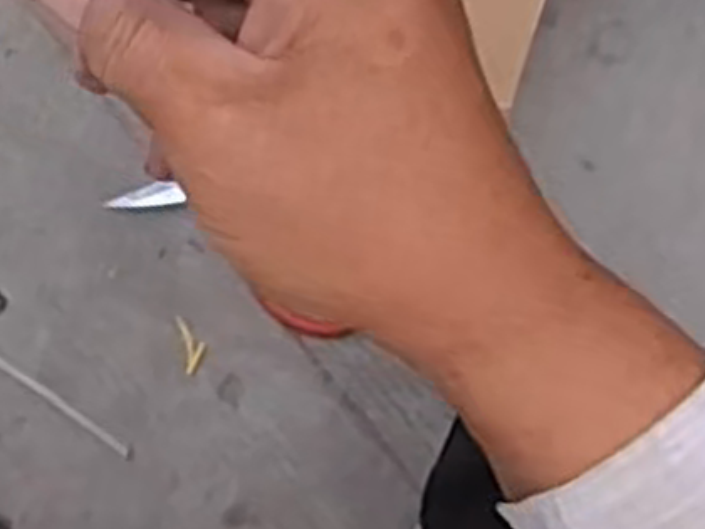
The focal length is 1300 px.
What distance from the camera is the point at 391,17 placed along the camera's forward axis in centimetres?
24.7

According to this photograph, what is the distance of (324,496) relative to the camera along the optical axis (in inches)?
31.20

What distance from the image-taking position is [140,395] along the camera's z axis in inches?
30.73

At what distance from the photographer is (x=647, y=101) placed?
34.21 inches

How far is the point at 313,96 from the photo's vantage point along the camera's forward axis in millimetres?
244

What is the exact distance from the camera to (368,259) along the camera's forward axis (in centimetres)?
24.7

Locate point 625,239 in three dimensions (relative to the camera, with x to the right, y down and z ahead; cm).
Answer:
(17.4, -1.6, 86.6)

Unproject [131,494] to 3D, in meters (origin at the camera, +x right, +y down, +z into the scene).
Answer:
(-0.133, 0.138, 0.772)

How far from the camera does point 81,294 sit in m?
0.788

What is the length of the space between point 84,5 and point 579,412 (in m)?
0.130

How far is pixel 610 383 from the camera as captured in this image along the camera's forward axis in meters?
0.253

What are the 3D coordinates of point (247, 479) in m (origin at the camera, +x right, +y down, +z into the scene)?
(-0.065, 0.130, 0.788)

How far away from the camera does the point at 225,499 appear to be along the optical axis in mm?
783

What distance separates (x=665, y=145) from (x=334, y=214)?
0.665 m

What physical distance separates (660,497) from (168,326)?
56.1 cm
